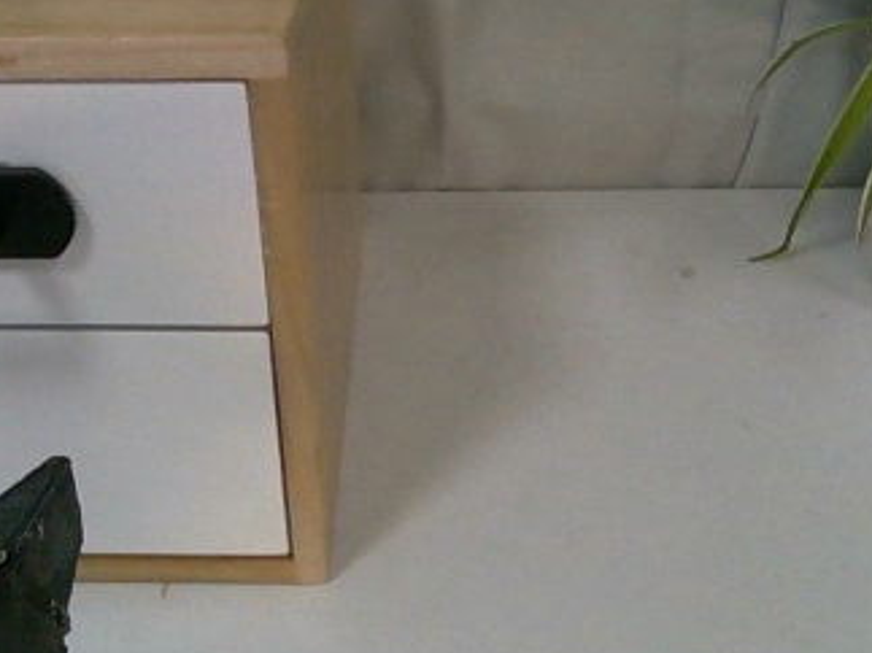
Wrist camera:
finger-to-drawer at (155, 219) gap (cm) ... 22.3
